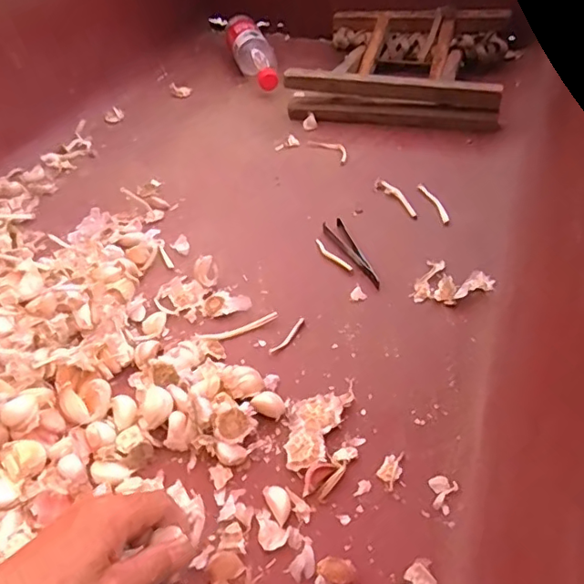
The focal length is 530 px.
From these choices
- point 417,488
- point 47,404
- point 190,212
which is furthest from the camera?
point 190,212

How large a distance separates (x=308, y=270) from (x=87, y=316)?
220 millimetres

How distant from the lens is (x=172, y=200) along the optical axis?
0.666m

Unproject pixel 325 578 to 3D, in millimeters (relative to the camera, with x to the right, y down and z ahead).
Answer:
(21, 182, 340)

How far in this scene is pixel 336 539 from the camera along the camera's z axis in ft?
1.184

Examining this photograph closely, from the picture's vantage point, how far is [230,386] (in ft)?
1.418

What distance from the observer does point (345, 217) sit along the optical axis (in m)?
0.618

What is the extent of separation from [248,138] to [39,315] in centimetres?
43.4

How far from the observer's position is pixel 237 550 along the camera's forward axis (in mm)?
358

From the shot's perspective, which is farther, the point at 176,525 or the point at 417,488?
the point at 417,488

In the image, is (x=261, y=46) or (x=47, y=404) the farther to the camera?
(x=261, y=46)

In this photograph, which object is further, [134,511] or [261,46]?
[261,46]

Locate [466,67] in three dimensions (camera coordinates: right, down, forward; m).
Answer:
(0.290, -0.374, 0.888)

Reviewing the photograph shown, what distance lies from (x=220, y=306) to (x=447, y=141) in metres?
0.417

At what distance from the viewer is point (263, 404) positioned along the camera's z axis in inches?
16.60

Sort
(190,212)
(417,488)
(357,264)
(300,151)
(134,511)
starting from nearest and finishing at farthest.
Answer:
(134,511), (417,488), (357,264), (190,212), (300,151)

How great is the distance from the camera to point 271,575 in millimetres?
347

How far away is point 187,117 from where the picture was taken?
0.854 m

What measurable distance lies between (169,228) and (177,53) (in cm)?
48.8

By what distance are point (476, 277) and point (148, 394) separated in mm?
324

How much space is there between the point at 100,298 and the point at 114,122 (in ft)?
1.408

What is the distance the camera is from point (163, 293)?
0.536m

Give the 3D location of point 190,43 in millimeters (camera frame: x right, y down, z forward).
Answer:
(-188, -463, 993)
